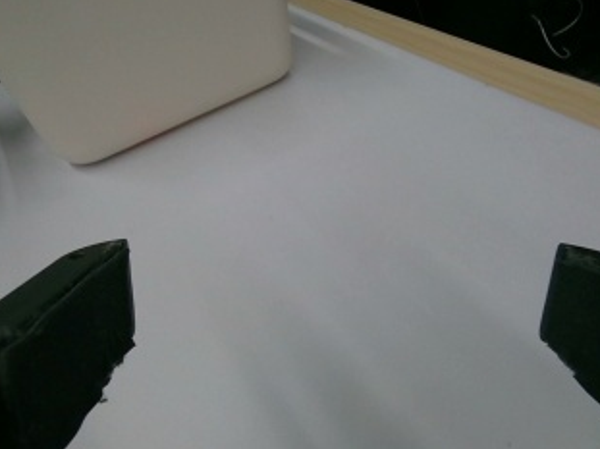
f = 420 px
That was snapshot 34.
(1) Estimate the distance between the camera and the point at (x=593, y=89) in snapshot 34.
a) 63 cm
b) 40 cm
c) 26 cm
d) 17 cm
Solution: b)
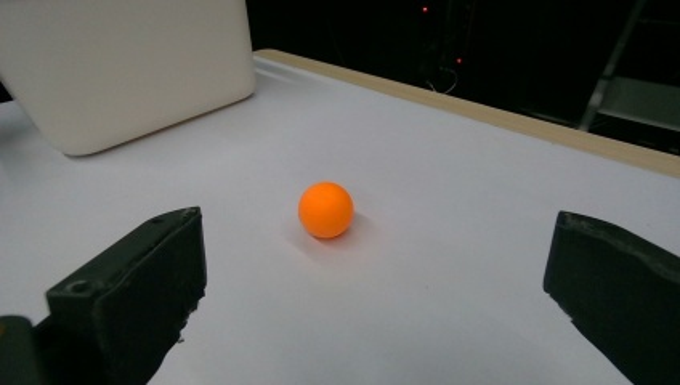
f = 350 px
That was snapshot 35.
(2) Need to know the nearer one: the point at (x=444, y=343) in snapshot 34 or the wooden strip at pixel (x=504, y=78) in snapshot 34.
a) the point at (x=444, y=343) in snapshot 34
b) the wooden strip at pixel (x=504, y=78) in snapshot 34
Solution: a)
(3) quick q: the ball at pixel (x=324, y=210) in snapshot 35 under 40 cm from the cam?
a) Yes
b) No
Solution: a)
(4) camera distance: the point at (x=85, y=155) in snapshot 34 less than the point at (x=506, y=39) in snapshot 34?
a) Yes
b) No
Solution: a)
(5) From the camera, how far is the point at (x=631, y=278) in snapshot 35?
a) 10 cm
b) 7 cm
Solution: b)
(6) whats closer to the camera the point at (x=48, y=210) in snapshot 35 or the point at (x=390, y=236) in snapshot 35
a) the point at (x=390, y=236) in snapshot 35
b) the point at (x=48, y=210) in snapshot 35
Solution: a)
